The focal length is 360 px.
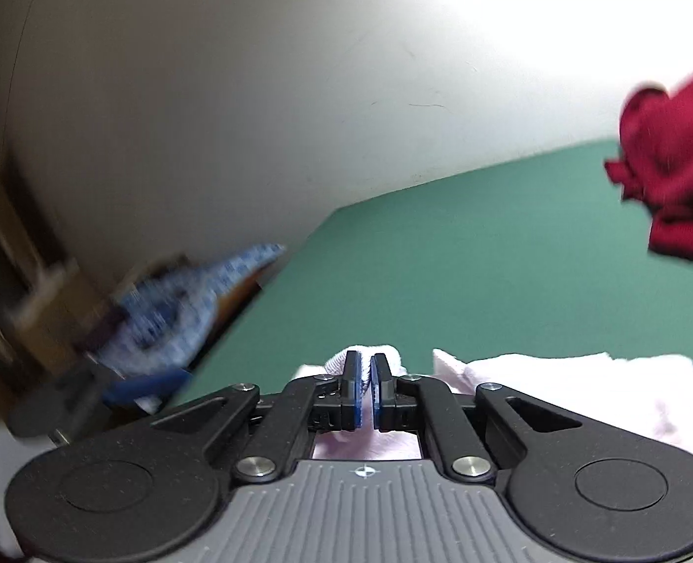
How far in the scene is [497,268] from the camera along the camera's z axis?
0.341 meters

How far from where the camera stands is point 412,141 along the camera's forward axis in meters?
0.604

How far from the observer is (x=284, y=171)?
75.7cm

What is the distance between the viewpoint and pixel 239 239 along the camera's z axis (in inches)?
37.55

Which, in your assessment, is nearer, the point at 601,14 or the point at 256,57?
the point at 601,14

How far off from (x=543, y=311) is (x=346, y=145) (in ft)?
1.683

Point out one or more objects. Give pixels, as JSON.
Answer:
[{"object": "patterned cloth", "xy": [190, 304]}]

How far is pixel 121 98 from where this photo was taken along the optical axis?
2.652 ft

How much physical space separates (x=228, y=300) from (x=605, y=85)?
0.767 metres

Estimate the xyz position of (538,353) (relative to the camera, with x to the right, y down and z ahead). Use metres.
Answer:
(0.139, 0.054, 0.237)

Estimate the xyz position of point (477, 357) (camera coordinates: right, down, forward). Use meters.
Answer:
(0.101, 0.060, 0.267)

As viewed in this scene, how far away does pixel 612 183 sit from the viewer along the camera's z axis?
0.344 m

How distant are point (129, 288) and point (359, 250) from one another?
3.004 ft

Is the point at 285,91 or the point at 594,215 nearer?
the point at 594,215

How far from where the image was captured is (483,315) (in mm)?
301

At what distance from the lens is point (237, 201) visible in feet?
2.852

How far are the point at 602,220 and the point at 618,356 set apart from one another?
7.19 inches

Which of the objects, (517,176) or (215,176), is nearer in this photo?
(517,176)
